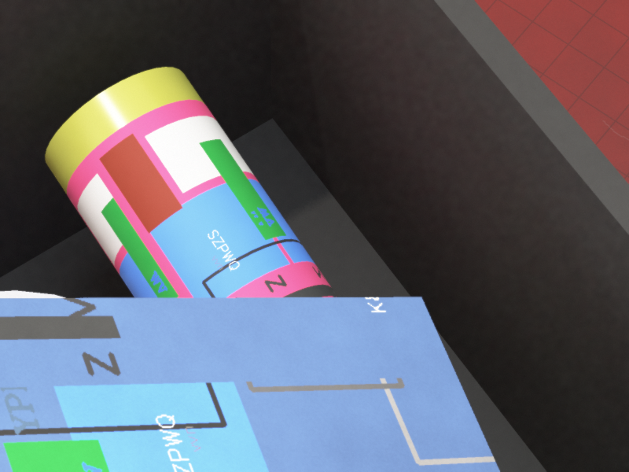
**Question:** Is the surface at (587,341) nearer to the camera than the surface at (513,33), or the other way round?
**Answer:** surface at (587,341)

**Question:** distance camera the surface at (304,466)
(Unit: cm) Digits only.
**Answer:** 73.3

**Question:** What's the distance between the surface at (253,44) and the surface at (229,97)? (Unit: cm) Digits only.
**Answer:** 3.2

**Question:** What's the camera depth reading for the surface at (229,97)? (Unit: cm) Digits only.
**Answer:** 102.3

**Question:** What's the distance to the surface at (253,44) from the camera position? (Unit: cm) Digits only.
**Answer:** 100.1

